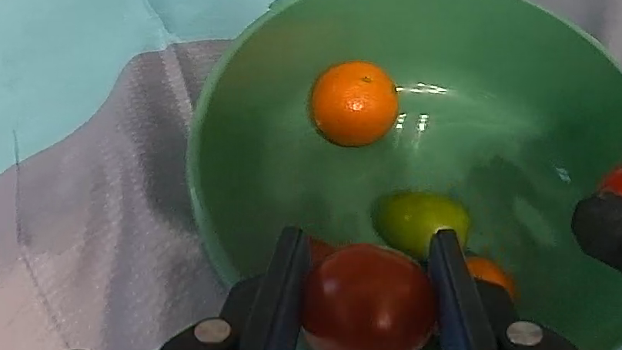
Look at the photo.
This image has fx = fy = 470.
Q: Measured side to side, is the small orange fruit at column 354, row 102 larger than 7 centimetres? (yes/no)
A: no
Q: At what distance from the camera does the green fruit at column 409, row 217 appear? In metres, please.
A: Estimated at 0.209 metres.
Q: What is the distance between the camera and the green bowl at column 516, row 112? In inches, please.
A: Somewhere near 10.6 inches.
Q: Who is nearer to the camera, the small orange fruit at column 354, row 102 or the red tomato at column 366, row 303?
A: Closer: the red tomato
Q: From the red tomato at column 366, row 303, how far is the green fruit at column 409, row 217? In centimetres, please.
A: It comes to 11.6 centimetres.
